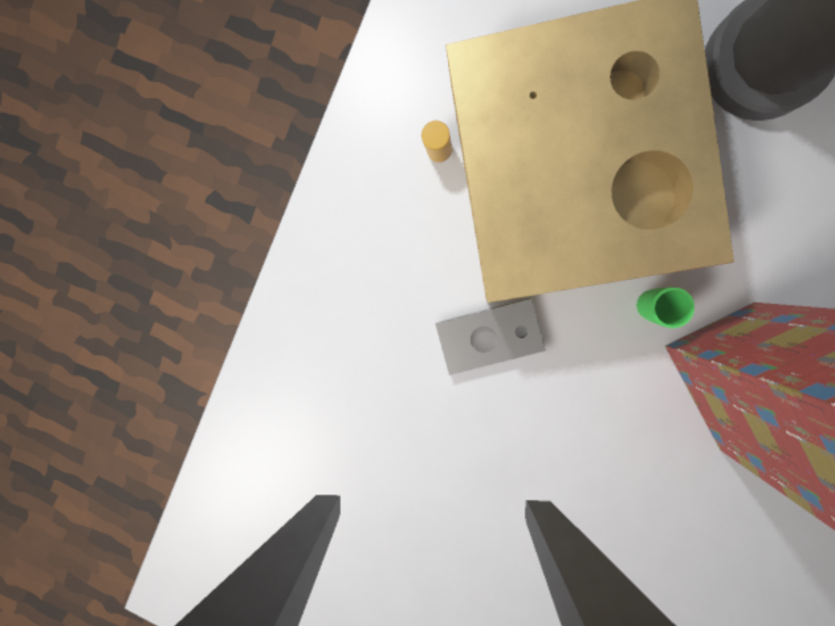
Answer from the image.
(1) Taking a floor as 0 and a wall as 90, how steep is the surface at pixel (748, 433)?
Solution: Around 90 deg.
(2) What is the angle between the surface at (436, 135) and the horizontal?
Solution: Around 0 deg.
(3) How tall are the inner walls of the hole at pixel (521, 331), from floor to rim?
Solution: Around 7 mm.
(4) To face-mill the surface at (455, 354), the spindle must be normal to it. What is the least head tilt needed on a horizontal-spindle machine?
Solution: Around 90 deg.
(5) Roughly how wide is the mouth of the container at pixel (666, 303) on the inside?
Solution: Around 26 mm.
